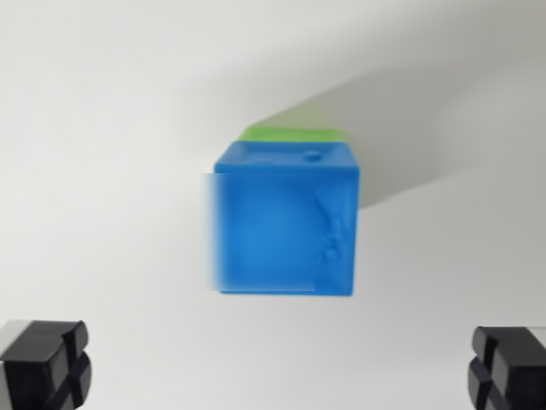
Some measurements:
> Of the surface at (x=424, y=239) and the surface at (x=290, y=172), which has the smaller depth?
the surface at (x=290, y=172)
> How far does the camera sit from the surface at (x=501, y=267)? I need it in inches. A rough figure will do. Spell it out.
eleven inches
> Using depth, how far is the surface at (x=488, y=13) from the surface at (x=438, y=264)? I need it in inches. A rough figure will do. Spell it out.
six inches
> What's the length of the vector from the surface at (x=181, y=340) to the surface at (x=119, y=186)? I need it in inches. A rough figure will do. Spell it out.
four inches
> As seen in the photo, which lies farther from the camera: the surface at (x=488, y=13) or the surface at (x=438, y=264)?
the surface at (x=438, y=264)
> Give me the range from the camera to the surface at (x=119, y=186). I need it in inches. A rough figure will do. Spell it out.
eleven inches
